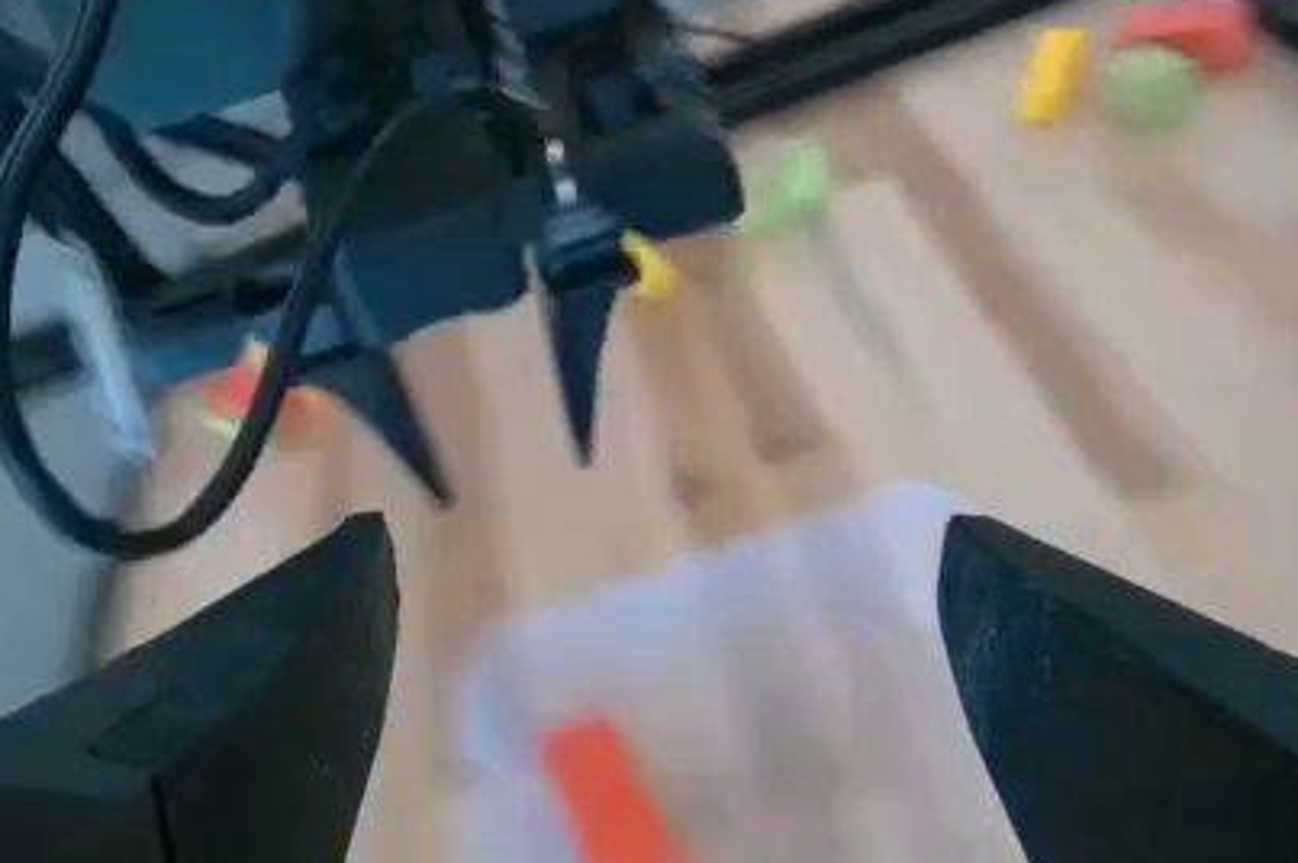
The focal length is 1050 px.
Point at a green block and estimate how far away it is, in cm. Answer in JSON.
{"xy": [1148, 75], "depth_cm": 56.6}
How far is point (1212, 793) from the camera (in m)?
0.067
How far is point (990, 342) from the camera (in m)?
0.513
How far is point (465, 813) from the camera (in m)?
0.434
